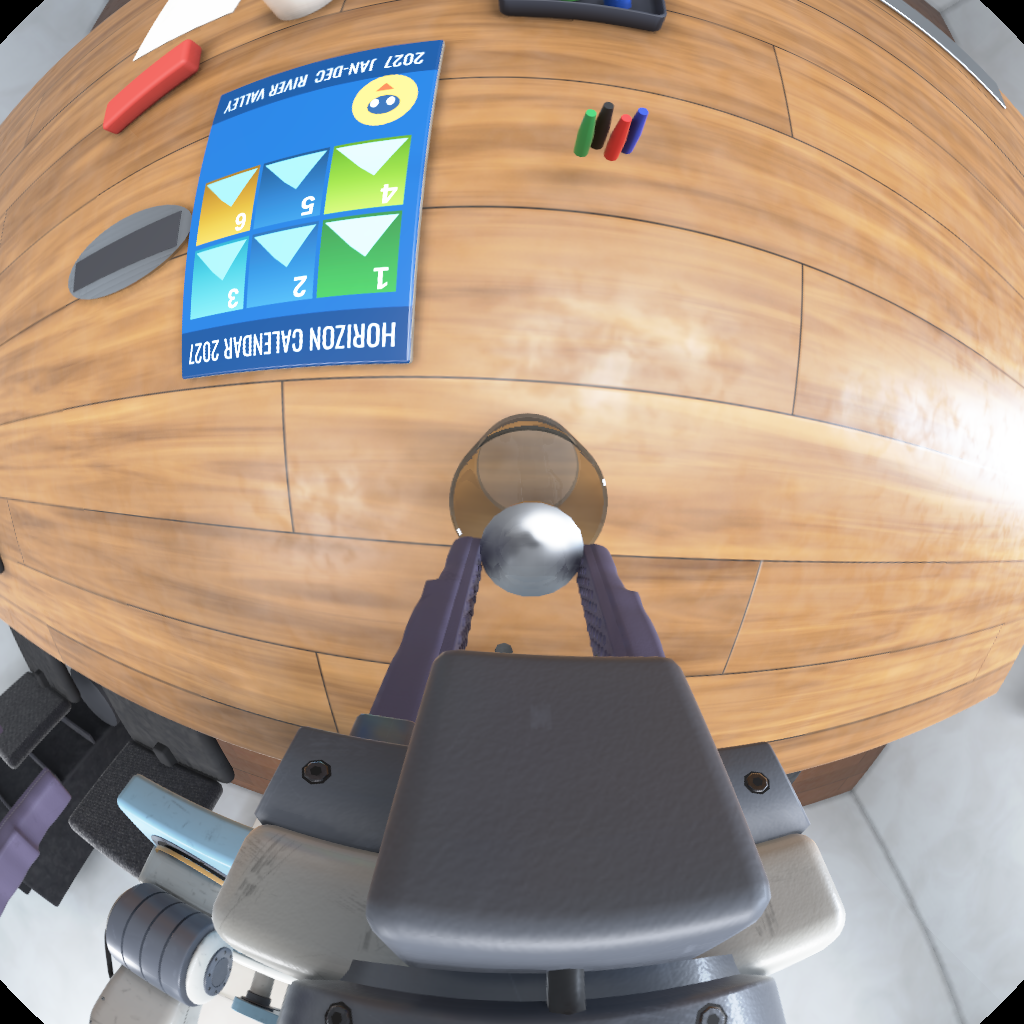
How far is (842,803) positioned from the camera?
1636 mm

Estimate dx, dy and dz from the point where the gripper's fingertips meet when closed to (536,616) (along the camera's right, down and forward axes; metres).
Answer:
(0.015, 0.077, 0.207)

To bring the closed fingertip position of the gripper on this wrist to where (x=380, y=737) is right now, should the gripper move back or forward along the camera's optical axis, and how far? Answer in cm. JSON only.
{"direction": "back", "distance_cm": 10.2}

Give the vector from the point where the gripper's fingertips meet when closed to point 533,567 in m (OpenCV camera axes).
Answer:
(0.001, 0.002, -0.011)

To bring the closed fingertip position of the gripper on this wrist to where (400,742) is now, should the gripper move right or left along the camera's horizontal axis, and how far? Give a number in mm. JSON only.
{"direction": "left", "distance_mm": 27}

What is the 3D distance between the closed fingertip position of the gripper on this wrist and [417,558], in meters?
0.21

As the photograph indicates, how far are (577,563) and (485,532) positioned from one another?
37 mm

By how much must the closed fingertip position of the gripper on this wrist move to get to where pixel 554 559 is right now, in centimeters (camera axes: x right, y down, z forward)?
(0.9, -0.1, -1.2)

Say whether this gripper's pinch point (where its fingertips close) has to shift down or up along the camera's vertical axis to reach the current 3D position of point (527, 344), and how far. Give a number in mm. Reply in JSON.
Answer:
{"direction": "up", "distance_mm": 145}

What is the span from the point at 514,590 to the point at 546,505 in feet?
0.12

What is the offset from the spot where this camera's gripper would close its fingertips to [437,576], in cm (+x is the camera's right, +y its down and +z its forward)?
(-7.3, 3.8, 19.7)

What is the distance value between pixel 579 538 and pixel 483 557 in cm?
3.7

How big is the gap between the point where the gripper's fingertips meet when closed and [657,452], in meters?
0.20

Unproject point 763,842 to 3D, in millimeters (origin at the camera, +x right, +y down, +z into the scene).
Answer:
(35, 47, 38)

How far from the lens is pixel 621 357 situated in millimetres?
298

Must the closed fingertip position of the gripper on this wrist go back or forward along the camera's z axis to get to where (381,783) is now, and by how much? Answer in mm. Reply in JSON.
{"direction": "back", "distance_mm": 118}

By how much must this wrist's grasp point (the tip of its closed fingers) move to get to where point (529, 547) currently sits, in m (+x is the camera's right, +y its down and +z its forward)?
(-0.001, -0.006, -0.014)

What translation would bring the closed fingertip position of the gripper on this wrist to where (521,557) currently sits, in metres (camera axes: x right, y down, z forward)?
(-0.004, -0.002, -0.012)

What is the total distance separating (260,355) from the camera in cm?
29.2

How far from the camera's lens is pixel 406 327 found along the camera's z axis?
28.6 centimetres
